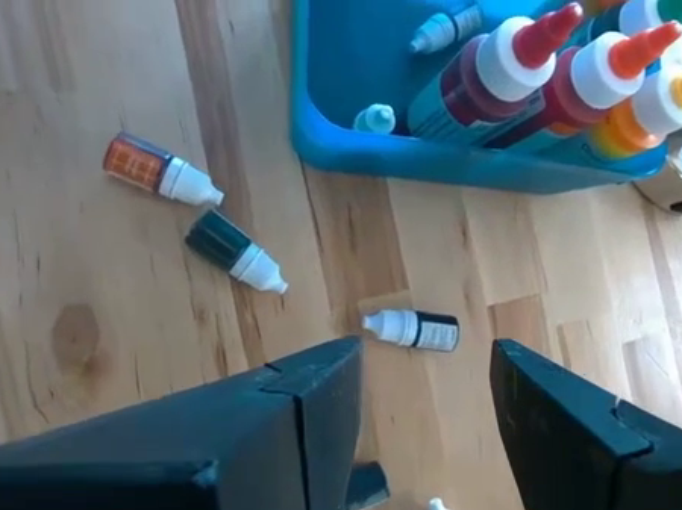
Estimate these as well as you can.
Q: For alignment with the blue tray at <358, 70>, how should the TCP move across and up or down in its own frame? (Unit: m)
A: left: 0.027 meters, up: 0.065 meters
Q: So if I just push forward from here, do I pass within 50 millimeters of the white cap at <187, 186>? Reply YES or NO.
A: NO
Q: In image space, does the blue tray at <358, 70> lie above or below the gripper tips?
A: above
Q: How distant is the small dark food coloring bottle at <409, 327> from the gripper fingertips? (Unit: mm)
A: approx. 133 millimeters
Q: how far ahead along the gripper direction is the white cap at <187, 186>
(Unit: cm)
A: approx. 11.6 centimeters
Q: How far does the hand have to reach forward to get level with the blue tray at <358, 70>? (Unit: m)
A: approx. 0.189 meters
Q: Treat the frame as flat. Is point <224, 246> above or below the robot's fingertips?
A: above
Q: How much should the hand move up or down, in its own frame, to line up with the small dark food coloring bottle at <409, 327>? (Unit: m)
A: down: 0.054 meters
